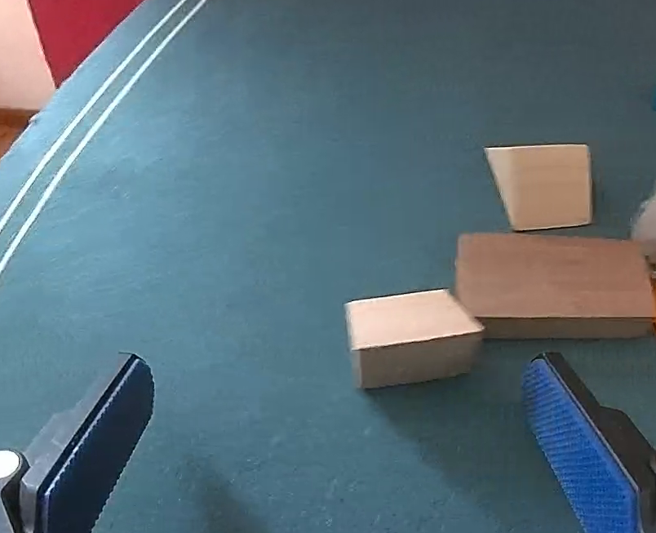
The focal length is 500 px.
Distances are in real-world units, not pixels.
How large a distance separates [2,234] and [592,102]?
0.25m

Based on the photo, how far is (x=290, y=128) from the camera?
0.19 metres

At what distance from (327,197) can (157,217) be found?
6.1 cm

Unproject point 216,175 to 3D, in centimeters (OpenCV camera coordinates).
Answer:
(-4.1, -3.3, 17.9)

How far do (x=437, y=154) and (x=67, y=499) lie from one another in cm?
15.7

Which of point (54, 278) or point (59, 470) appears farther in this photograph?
point (54, 278)

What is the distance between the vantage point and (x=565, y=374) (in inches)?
3.90

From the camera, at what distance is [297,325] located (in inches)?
5.67

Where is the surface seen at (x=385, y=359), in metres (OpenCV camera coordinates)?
(0.014, 0.023, 0.121)

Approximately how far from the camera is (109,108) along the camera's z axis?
0.686 feet

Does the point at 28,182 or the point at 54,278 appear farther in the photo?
the point at 28,182

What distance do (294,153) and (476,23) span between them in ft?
0.42

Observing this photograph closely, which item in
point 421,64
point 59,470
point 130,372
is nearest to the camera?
point 59,470

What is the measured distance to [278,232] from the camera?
0.16 m

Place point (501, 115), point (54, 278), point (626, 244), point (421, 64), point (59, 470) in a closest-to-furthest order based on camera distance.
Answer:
1. point (59, 470)
2. point (626, 244)
3. point (54, 278)
4. point (501, 115)
5. point (421, 64)

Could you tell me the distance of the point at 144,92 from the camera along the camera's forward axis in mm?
213

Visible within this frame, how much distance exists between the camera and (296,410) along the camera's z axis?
0.13 m

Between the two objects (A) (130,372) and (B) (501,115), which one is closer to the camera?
(A) (130,372)

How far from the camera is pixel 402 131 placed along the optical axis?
18.5 centimetres

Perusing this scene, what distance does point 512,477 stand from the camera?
114mm

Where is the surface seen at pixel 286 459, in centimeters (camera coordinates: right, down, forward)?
(-1.1, 5.0, 12.3)

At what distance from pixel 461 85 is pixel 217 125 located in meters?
0.10

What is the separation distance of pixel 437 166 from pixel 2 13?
55.70 inches
